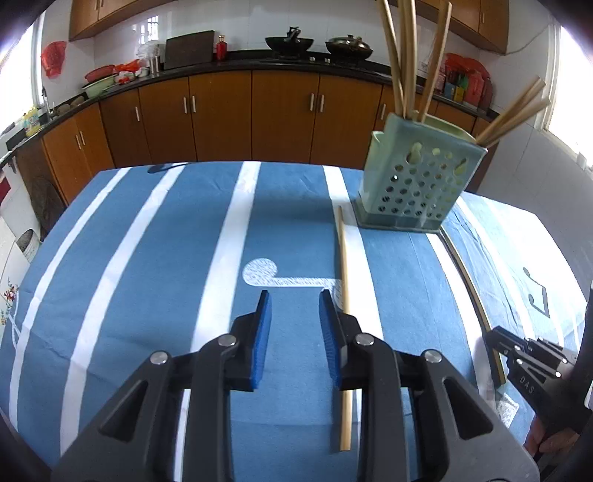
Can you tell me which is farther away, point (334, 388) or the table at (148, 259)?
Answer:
the table at (148, 259)
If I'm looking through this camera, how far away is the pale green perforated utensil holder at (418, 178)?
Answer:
0.210 m
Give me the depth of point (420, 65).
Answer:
1.225 m
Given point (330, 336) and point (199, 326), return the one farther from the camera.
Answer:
point (199, 326)
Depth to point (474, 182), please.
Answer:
1.429 m
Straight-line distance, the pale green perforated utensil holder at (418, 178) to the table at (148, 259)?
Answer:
0.298 m
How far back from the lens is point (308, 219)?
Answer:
0.266 m
